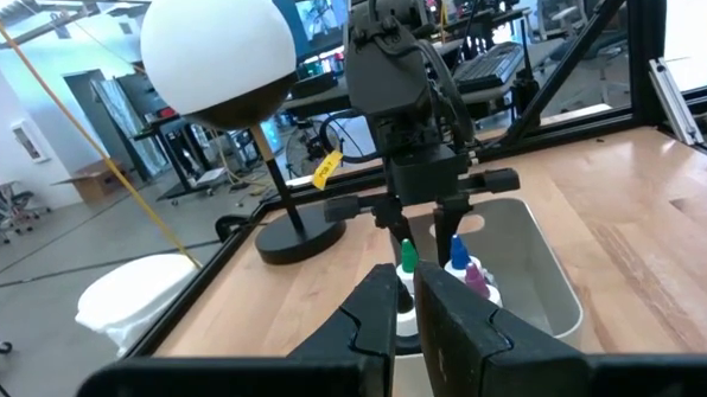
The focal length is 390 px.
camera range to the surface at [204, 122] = 54.1cm
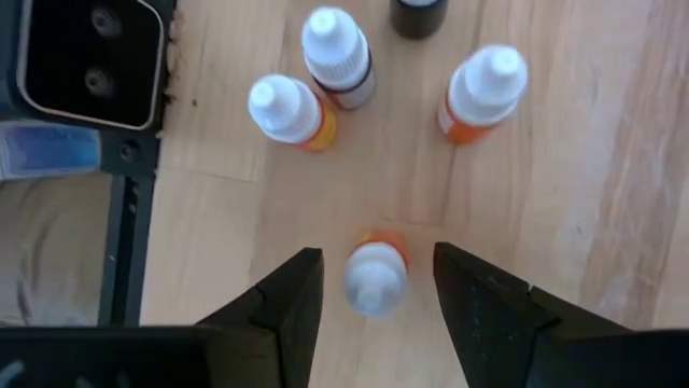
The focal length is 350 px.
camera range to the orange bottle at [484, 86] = 7.7cm
